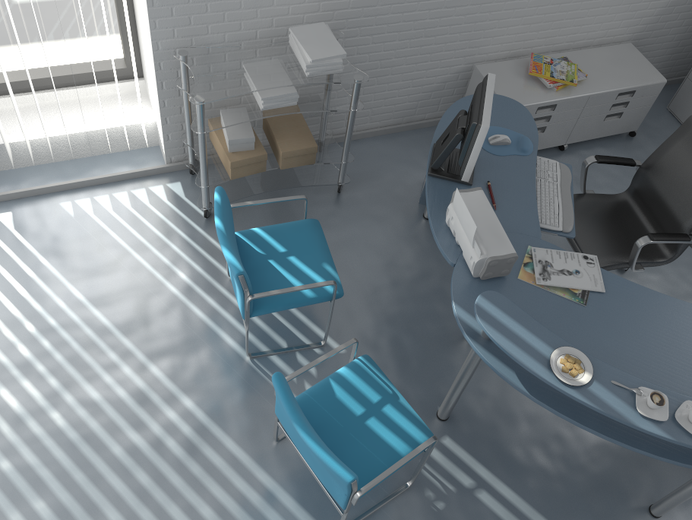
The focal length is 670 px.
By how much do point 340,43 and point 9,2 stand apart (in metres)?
1.71

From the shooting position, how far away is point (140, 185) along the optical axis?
12.7 ft

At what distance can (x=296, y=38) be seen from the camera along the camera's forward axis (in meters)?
3.32

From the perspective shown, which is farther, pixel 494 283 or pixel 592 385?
pixel 494 283

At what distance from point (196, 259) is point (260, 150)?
67 cm

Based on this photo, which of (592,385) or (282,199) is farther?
(282,199)

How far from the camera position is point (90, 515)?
2774 millimetres

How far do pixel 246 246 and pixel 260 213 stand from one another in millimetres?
681

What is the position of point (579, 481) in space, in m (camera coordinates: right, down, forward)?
(1.09, 1.03, 3.12)

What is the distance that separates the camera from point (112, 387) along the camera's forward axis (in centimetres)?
312

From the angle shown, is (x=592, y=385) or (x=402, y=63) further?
(x=402, y=63)

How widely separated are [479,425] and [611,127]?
2421 millimetres

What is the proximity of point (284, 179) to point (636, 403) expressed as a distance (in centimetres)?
228

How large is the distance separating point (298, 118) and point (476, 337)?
1.76 metres

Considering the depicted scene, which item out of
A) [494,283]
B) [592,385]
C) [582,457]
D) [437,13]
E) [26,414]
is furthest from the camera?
[437,13]

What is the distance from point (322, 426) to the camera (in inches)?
107

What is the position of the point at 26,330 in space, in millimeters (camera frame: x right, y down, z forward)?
(-1526, 336, 3241)

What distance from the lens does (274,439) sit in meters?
3.02

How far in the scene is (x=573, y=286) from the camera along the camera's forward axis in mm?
2825

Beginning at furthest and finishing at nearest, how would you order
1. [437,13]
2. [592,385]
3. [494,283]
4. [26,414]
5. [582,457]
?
1. [437,13]
2. [582,457]
3. [26,414]
4. [494,283]
5. [592,385]

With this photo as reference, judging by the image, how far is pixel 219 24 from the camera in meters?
3.36

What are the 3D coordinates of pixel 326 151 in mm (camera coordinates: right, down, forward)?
(-111, -612, 3813)

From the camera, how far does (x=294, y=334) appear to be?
341cm
